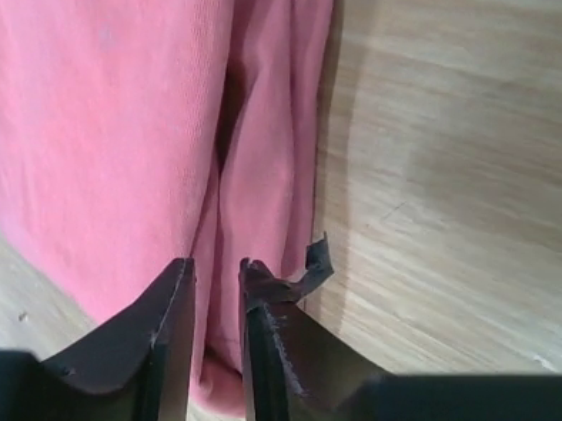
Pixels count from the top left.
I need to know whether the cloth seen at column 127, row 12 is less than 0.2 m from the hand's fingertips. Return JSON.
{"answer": true}
